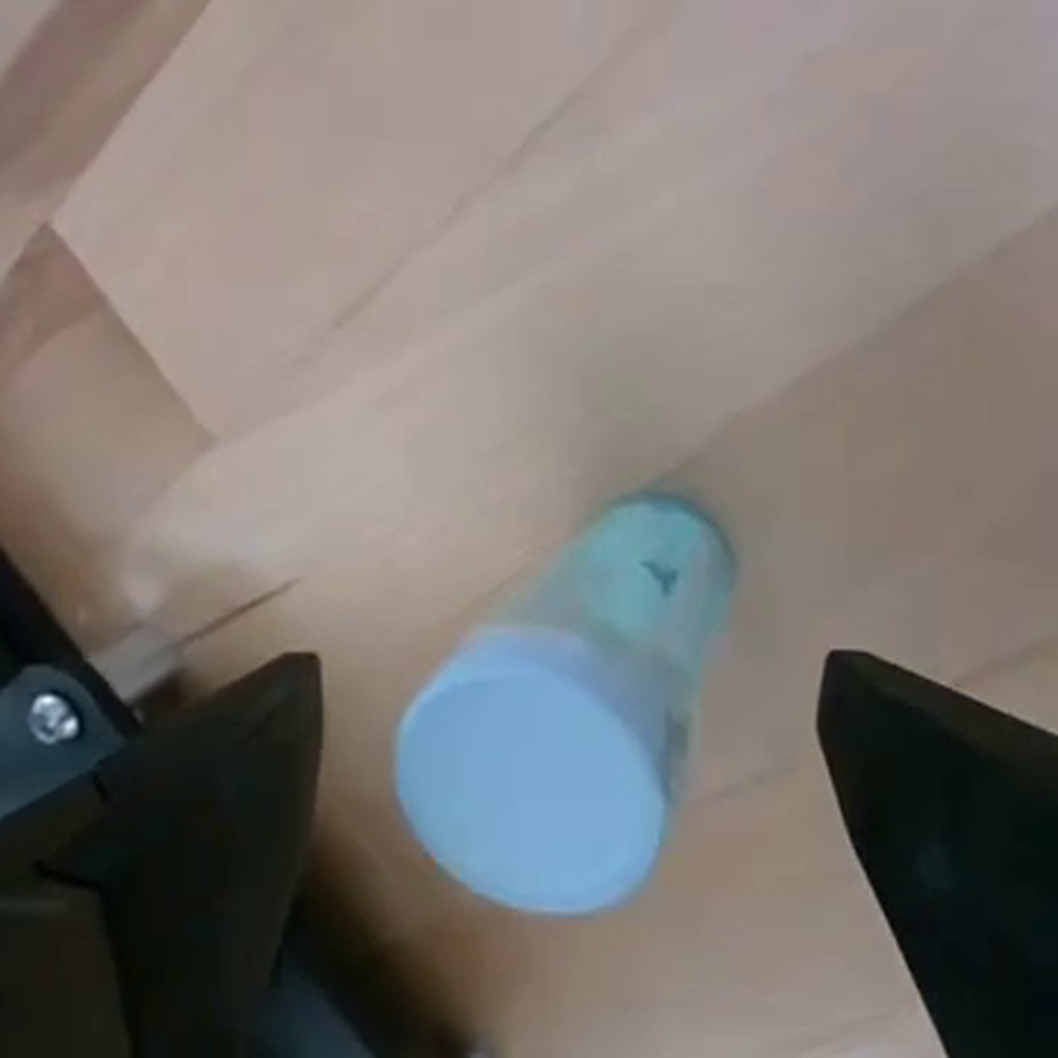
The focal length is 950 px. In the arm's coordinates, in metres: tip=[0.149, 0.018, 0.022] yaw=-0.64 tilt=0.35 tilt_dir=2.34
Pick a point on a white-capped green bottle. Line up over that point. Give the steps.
White-capped green bottle: at (556, 733)
Where the gripper would land: (567, 703)
Error right in the picture ≈ 0.006 m
Error up in the picture ≈ 0.011 m (as if seen from straight overhead; perspective puts the point's pixel below the landing spot)
Picture right, in the arm's axes = (cos(yaw), sin(yaw)) = (cos(-0.64), sin(-0.64)) = (0.802, -0.597)
Picture up, in the arm's axes = (-sin(yaw), cos(yaw)) = (0.597, 0.802)
Move = error right · picture right + error up · picture up = 0.006 · (0.802, -0.597) + 0.011 · (0.597, 0.802) = (0.011, 0.005) m
Target = tip + move = (0.149, 0.018) + (0.011, 0.005) = (0.160, 0.023) m
Length of the move = √(0.011² + 0.005²) = 0.012 m
Lined up before moving (within 0.02 m)? 0.012 < 0.02, so yes
